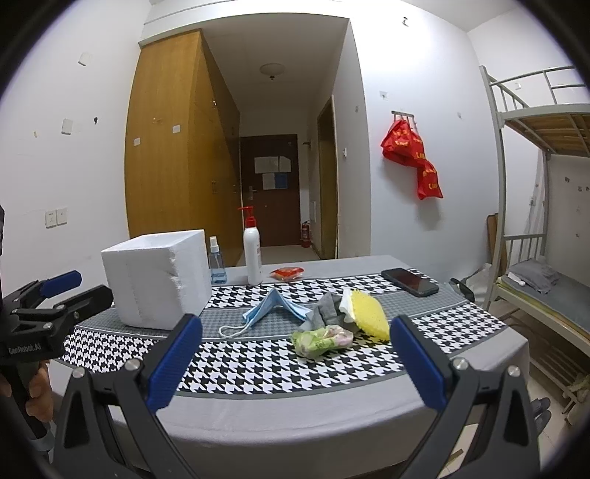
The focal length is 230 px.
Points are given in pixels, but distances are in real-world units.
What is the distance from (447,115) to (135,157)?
2.571 m

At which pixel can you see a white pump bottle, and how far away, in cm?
[253, 254], 55.3 cm

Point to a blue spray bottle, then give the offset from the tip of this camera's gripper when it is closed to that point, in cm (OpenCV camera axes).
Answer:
[217, 264], offset (-21.2, -0.1, 45.5)

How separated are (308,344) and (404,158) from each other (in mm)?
1501

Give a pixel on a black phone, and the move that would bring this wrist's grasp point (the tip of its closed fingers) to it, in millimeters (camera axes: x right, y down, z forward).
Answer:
[410, 282], offset (282, 41, 373)

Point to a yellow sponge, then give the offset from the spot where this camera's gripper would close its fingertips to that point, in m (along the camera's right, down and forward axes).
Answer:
[369, 313], offset (0.119, 0.066, 0.216)

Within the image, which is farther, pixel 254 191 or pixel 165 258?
pixel 254 191

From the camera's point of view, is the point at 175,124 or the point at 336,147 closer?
the point at 175,124

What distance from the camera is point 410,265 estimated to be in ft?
5.292

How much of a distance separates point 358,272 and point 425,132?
1486mm

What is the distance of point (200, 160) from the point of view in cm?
167.3

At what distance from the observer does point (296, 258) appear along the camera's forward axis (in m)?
3.433

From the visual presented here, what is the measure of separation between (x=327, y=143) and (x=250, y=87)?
1.433 metres

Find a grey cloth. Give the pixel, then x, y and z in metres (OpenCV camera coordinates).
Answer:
[326,310], at (0.051, 0.096, 0.356)

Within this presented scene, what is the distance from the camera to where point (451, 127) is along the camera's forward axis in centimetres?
136.5

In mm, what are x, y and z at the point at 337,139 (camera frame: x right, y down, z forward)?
(422, -1125, 2059)

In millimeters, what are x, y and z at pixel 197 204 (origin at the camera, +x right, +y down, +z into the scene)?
(-767, -363, 1622)

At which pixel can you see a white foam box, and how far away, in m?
(157,278), 0.333 m

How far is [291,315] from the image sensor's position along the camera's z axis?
42.3cm

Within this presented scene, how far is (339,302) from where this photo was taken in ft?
1.253

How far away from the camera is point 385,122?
4.392 ft

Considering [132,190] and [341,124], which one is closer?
[132,190]

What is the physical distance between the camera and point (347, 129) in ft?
5.726
